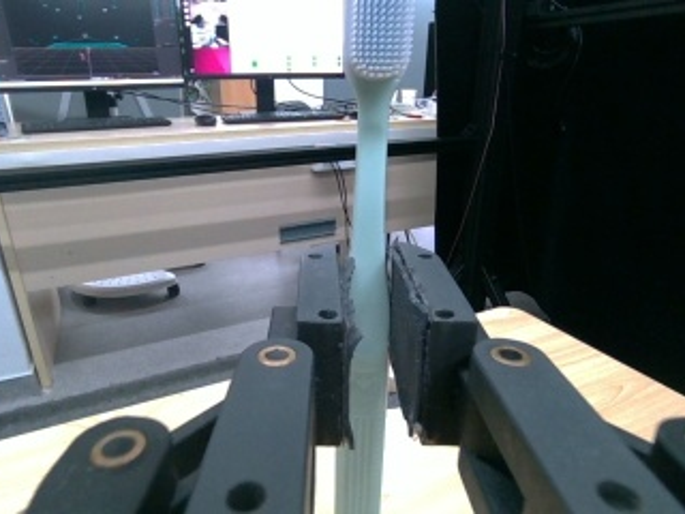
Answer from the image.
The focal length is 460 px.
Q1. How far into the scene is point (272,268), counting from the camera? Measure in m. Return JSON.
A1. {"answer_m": 2.317}

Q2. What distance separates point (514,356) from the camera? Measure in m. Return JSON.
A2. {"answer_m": 0.074}

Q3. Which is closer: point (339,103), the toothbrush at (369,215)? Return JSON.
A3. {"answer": "toothbrush at (369,215)"}

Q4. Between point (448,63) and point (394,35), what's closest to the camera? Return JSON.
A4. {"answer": "point (394,35)"}

